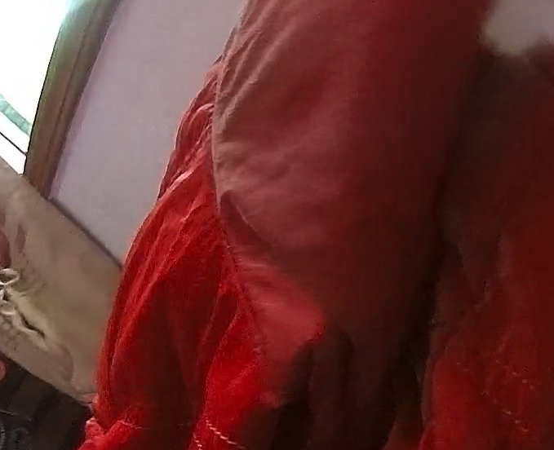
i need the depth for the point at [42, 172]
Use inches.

37.1 inches

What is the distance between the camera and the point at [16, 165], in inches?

38.8 inches

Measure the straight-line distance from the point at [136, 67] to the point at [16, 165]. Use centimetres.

40.8 centimetres

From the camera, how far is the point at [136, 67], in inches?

27.4 inches

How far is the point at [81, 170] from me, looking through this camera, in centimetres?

90.8 centimetres

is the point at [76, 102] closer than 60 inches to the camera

yes

